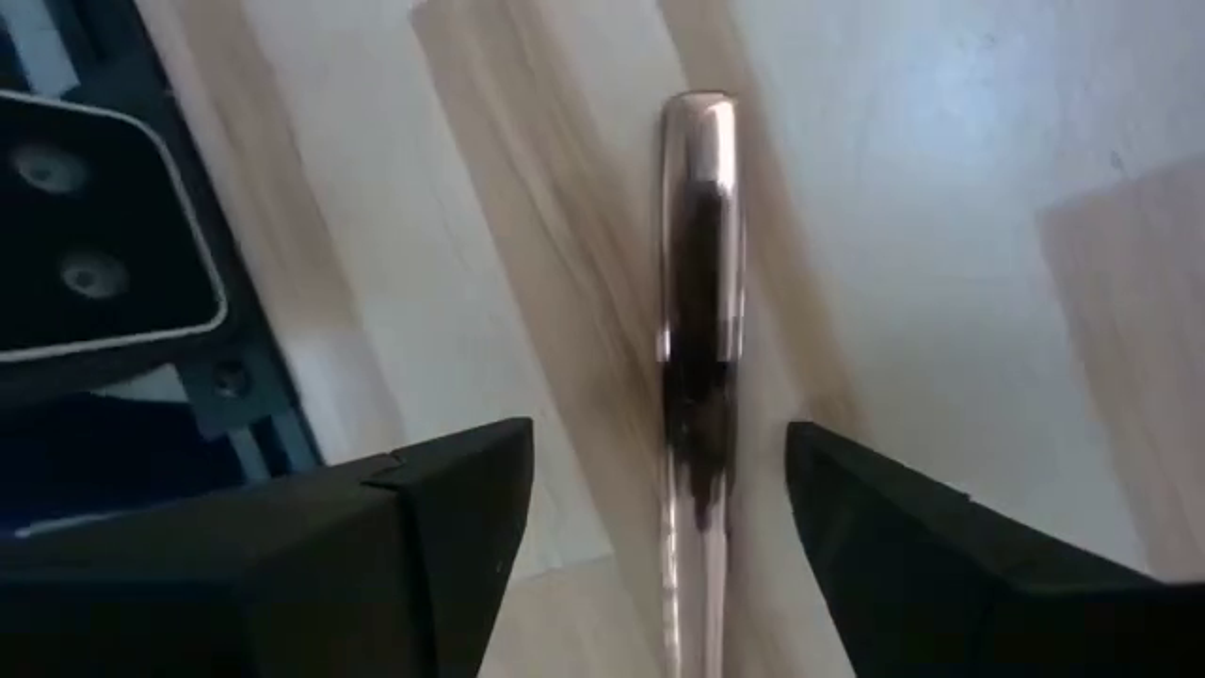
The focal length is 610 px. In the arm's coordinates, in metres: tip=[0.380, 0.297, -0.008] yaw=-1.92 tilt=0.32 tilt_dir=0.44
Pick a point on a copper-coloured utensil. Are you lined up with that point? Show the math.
Copper-coloured utensil: pixel (695, 283)
Going straight down, the gripper lands at: (662, 445)
Error right in the image: about 0.006 m
Error up in the image: about 0.030 m
Image right, in the arm's axes = (cos(yaw), sin(yaw)) = (cos(-1.92), sin(-1.92)) = (-0.342, -0.940)
Image up, in the arm's axes = (-sin(yaw), cos(yaw)) = (0.940, -0.342)
Move = error right * image right + error up * image up = 0.006 * (-0.342, -0.940) + 0.030 * (0.940, -0.342) = (0.026, -0.016) m
Goal = tip + move = (0.380, 0.297) + (0.026, -0.016) = (0.406, 0.281) m
Length of the move = sqrt(0.026^2 + (-0.016)^2) = 0.031 m
Lined up (within 0.02 m)? 0.031 >= 0.02, so no
